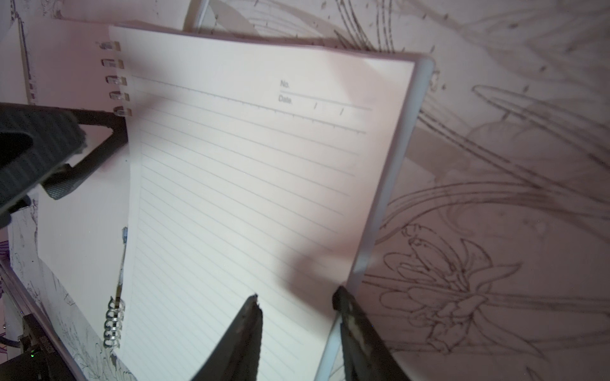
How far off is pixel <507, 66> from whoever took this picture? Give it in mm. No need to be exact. 67 millimeters
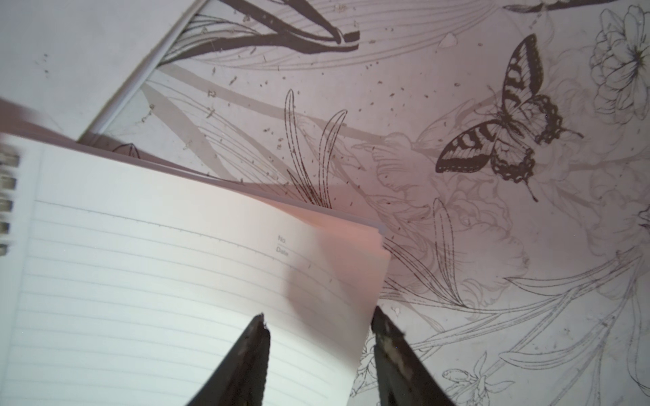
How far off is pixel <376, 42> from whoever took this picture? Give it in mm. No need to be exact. 125 millimeters
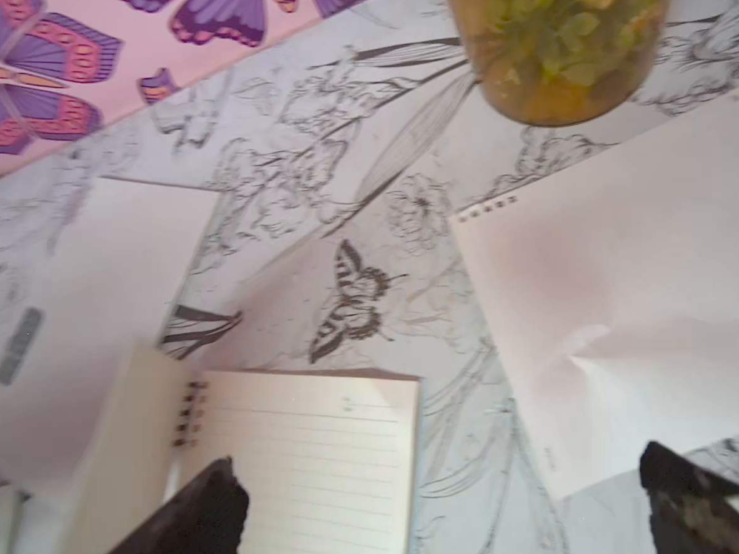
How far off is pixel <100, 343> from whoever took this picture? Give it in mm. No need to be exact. 423 millimeters
